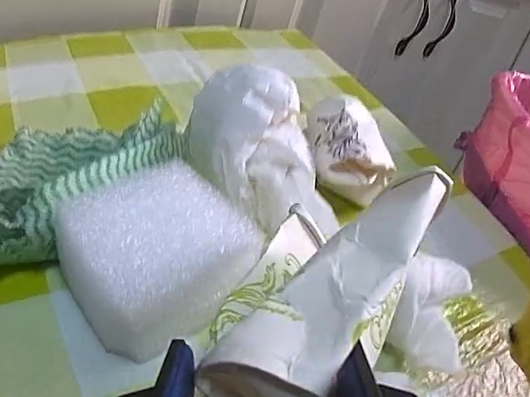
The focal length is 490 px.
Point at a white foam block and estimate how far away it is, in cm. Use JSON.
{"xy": [152, 248], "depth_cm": 18.0}
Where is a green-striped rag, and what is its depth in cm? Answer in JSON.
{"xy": [39, 170], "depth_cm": 24.9}
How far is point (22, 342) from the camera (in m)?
0.190
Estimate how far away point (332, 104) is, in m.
0.296
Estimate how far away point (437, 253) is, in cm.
30.1
